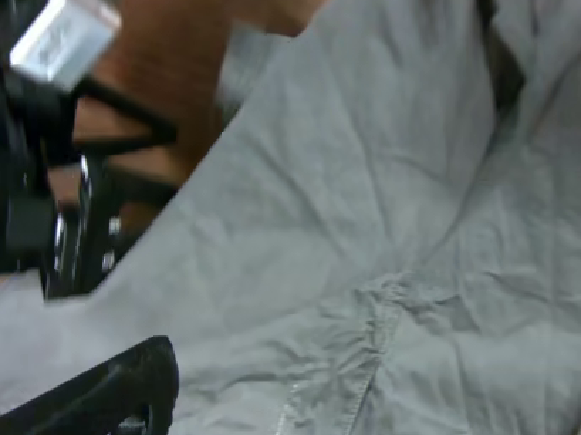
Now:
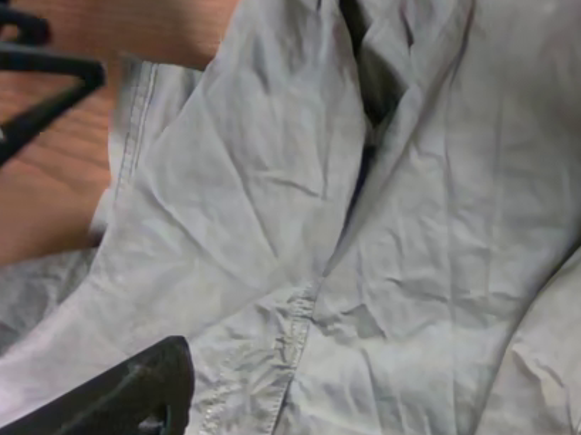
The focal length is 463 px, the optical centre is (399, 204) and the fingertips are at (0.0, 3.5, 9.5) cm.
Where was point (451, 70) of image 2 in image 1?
[574, 64]
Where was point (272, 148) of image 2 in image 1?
[398, 125]
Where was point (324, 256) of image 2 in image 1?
[432, 243]
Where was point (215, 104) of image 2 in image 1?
[342, 72]
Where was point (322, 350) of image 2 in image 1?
[411, 338]
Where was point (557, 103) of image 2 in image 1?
out of view
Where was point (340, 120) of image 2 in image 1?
[471, 104]
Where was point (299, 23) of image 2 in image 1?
out of view
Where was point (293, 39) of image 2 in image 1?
[426, 14]
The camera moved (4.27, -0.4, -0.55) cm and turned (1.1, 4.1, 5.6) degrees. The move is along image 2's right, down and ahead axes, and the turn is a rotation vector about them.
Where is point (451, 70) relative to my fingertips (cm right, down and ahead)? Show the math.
Match in image 1: (574, 64)
Lens distortion: small
Without the rotation = (574, 64) rotated by (-1.1, -4.1, -5.6) degrees = (523, 62)
Shift in x = 523 − 451 = 72 px
Pixels from centre = 523 − 399 = 124 px
Depth = (focal length × move right − pixels from centre × move ahead) ÷ shift = (463 × 4.27 − 124 × (-0.55)) ÷ 72 = (1977.01 − (-68.2)) ÷ 72 = 2045.21 ÷ 72 = 28.4 cm
Right of the camera = (x − centre x) × depth ÷ focal length = (451 − 399) × 28.4 ÷ 463 = 3.2 cm
Down from the camera = (y − centre y) × depth ÷ focal length = (70 − 204) × 28.4 ÷ 463 = -8.2 cm
From the fingertips = (right, down, depth) − fingertips = (3.2, -8.2, 28.4) − (0.0, 3.5, 9.5) = (3.2, -11.7, 18.9) cm
If I closed now, would that point be between the fingertips? no
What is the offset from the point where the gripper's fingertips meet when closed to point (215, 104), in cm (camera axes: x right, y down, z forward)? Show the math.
Match in image 1: (342, 72)
Lens distortion: small
Without the rotation = (342, 72) rotated by (-1.1, -4.1, -5.6) degrees = (296, 88)
Shift in x = 296 − 215 = 81 px
Pixels from centre = 296 − 399 = -103 px
Depth = (focal length × move right − pixels from centre × move ahead) ÷ shift = (463 × 4.27 − (-103) × (-0.55)) ÷ 81 = (1977.01 − 56.65) ÷ 81 = 1920.36 ÷ 81 = 23.7 cm
Right of the camera = (x − centre x) × depth ÷ focal length = (215 − 399) × 23.7 ÷ 463 = -9.4 cm
Down from the camera = (y − centre y) × depth ÷ focal length = (104 − 204) × 23.7 ÷ 463 = -5.1 cm
From the fingertips = (right, down, depth) − fingertips = (-9.4, -5.1, 23.7) − (0.0, 3.5, 9.5) = (-9.4, -8.6, 14.2) cm
If I closed now, would that point be between the fingertips? no
